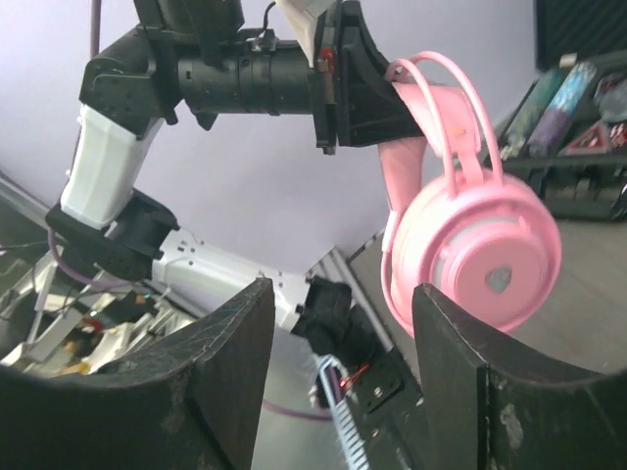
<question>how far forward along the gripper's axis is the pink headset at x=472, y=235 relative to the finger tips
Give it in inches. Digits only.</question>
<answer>2.8</answer>
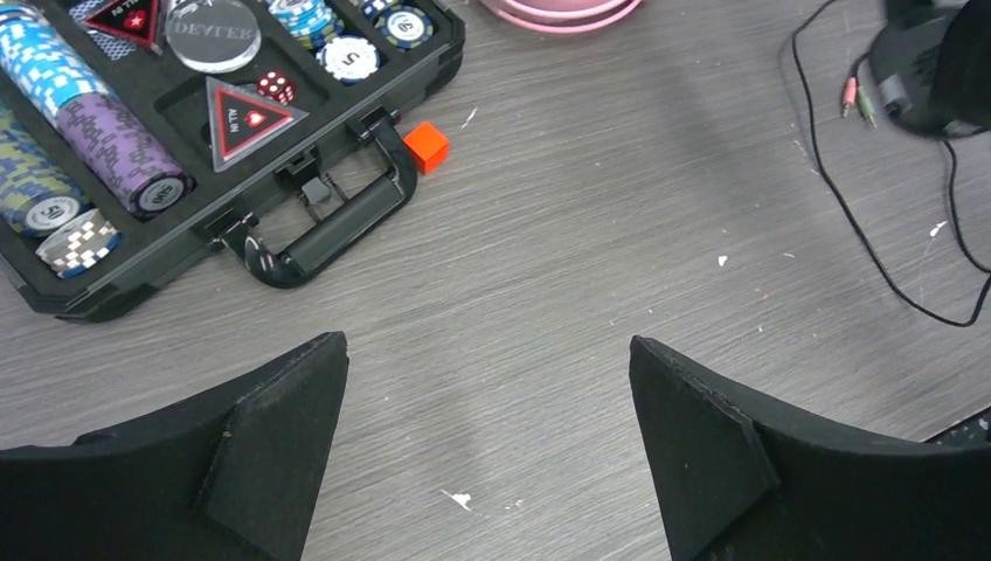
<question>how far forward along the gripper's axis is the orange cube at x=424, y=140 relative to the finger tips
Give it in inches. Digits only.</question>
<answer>9.6</answer>
